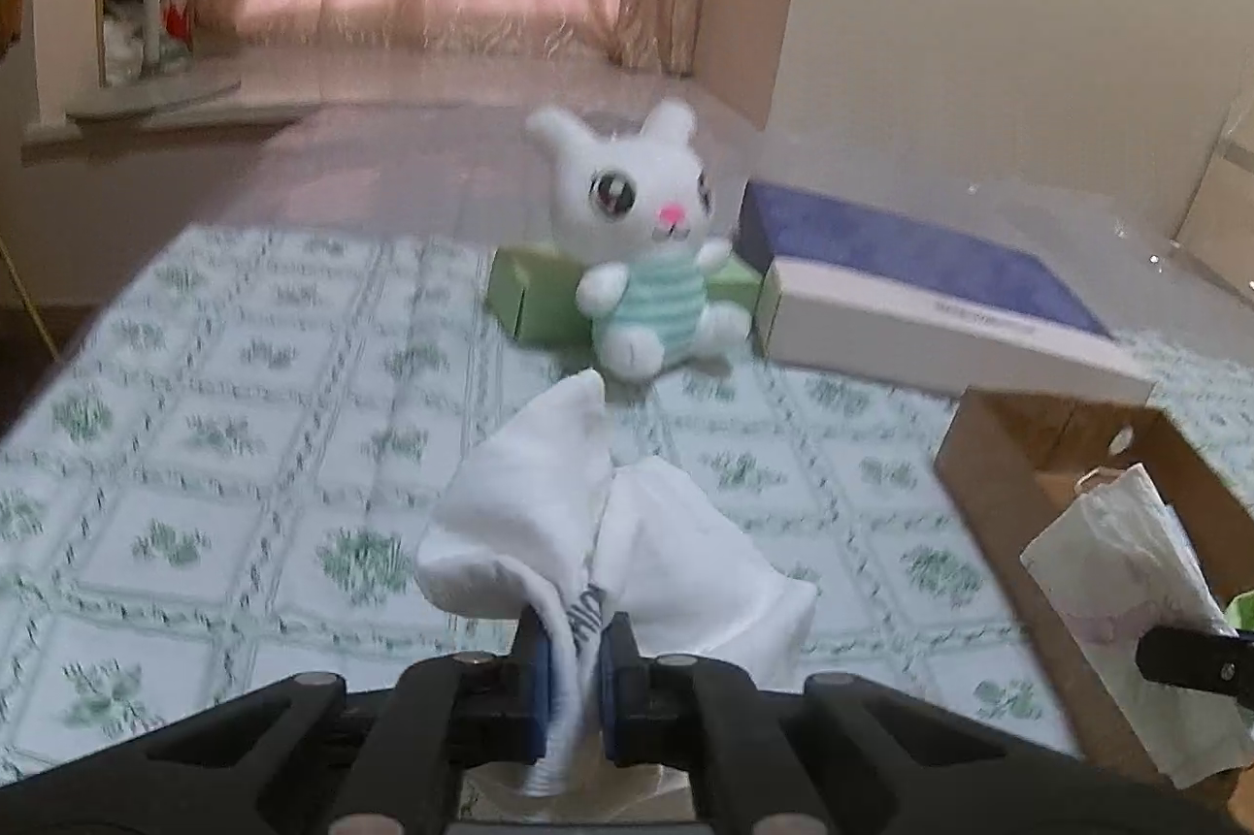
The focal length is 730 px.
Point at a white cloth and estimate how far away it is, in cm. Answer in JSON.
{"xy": [537, 520], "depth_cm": 14.2}
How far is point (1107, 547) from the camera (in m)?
0.19
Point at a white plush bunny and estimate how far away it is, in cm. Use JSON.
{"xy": [634, 200], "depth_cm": 42.0}
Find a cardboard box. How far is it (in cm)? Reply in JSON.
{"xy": [1011, 463], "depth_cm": 35.6}
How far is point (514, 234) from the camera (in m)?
0.64
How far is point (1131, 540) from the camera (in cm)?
18.4
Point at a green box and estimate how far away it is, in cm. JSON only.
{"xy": [531, 292], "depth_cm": 47.7}
